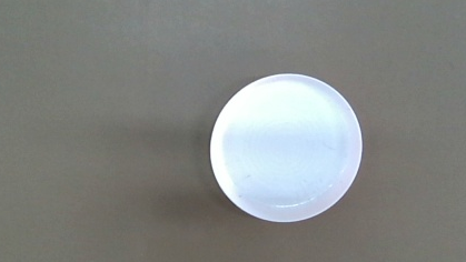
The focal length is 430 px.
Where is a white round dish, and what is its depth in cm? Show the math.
Location: (287, 139)
Edge pixels: (210, 148), (362, 148)
Span in pixels = 362 − 210 = 152 px
Actual span ≈ 18.4 cm
Depth = focal length × actual span ÷ span in pixels = 430 × 18.4 ÷ 152 = 52.1 cm
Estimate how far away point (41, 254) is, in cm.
56.6
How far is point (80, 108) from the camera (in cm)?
52.9
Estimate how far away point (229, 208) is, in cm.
55.6
